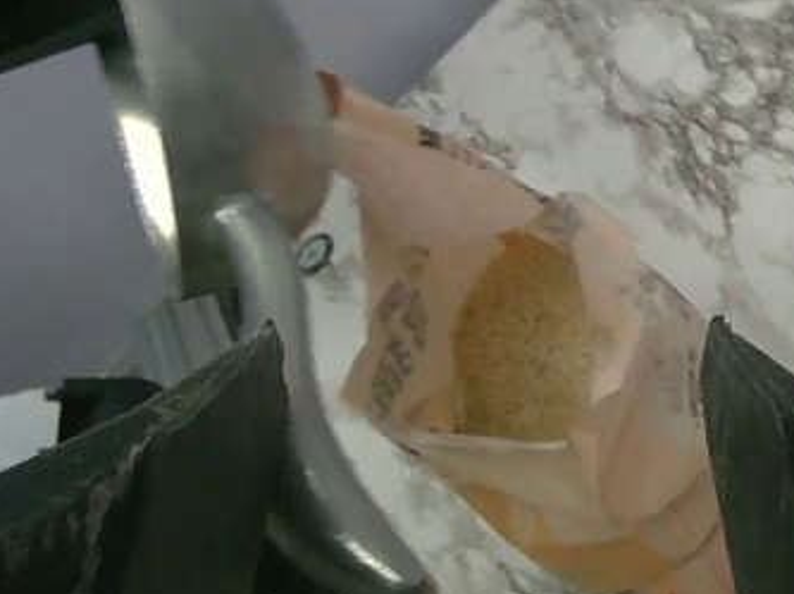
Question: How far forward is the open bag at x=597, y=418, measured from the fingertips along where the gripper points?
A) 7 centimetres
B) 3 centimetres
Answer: A

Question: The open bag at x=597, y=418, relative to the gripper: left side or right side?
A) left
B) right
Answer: B

